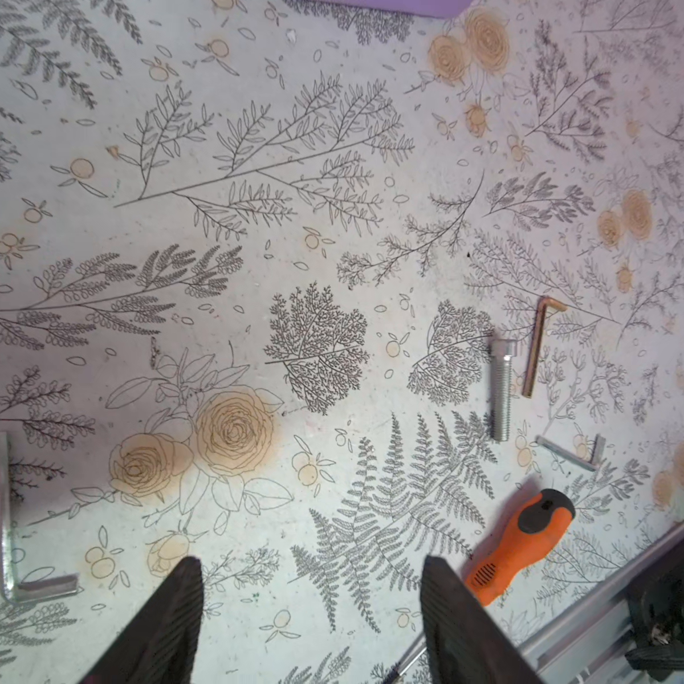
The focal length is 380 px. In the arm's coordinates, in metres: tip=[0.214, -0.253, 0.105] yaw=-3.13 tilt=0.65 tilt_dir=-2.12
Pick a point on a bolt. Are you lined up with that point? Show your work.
Bolt: pixel (503, 347)
Going straight down, the gripper lands at: (232, 487)
Offset right in the image ≈ 0.164 m
Offset up in the image ≈ 0.068 m
Image right, in the arm's axes = (cos(yaw), sin(yaw)) = (cos(-3.13), sin(-3.13)) = (-1.000, -0.012)
Image up, in the arm's axes = (-sin(yaw), cos(yaw)) = (0.012, -1.000)
Move = offset right · image right + offset up · image up = 0.164 · (-1.000, -0.012) + 0.068 · (0.012, -1.000) = (-0.163, -0.070) m
New position = tip + move = (0.214, -0.253) + (-0.163, -0.070) = (0.051, -0.323) m
Distance to move = √((-0.163)² + (-0.070)²) = 0.177 m
Lined up (within 0.02 m)? 0.177 ≥ 0.02, so no
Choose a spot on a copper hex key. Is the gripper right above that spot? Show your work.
Copper hex key: pixel (548, 302)
Going straight down, the gripper lands at: (232, 487)
Offset right in the image ≈ 0.216 m
Offset up in the image ≈ 0.101 m
Image right, in the arm's axes = (cos(yaw), sin(yaw)) = (cos(-3.13), sin(-3.13)) = (-1.000, -0.012)
Image up, in the arm's axes = (-sin(yaw), cos(yaw)) = (0.012, -1.000)
Move = offset right · image right + offset up · image up = 0.216 · (-1.000, -0.012) + 0.101 · (0.012, -1.000) = (-0.215, -0.104) m
New position = tip + move = (0.214, -0.253) + (-0.215, -0.104) = (-0.001, -0.357) m
Distance to move = √((-0.215)² + (-0.104)²) = 0.239 m
Lined up (within 0.02 m)? 0.239 ≥ 0.02, so no
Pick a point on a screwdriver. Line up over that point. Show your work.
Screwdriver: pixel (537, 525)
Going straight down, the gripper lands at: (232, 487)
Offset right in the image ≈ 0.180 m
Offset up in the image ≈ -0.033 m
Image right, in the arm's axes = (cos(yaw), sin(yaw)) = (cos(-3.13), sin(-3.13)) = (-1.000, -0.012)
Image up, in the arm's axes = (-sin(yaw), cos(yaw)) = (0.012, -1.000)
Move = offset right · image right + offset up · image up = 0.180 · (-1.000, -0.012) + (-0.033) · (0.012, -1.000) = (-0.180, 0.031) m
New position = tip + move = (0.214, -0.253) + (-0.180, 0.031) = (0.034, -0.222) m
Distance to move = √((-0.180)² + 0.031²) = 0.183 m
Already lined up (within 0.02 m)? 0.183 ≥ 0.02, so no
